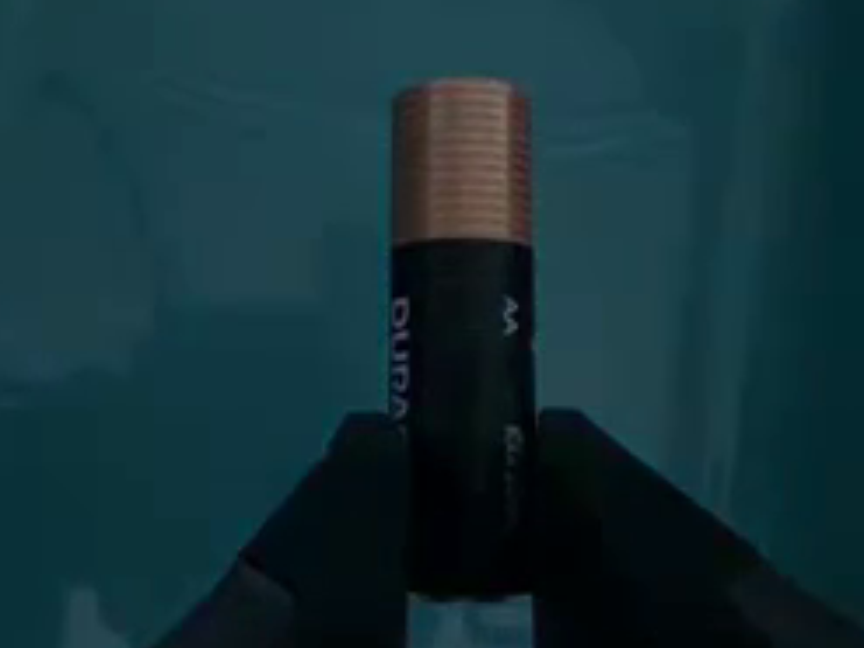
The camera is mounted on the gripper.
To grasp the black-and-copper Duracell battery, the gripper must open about 0.5 inches.
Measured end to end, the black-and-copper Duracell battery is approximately 1.9 inches.
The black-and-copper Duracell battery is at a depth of 4.0 inches.
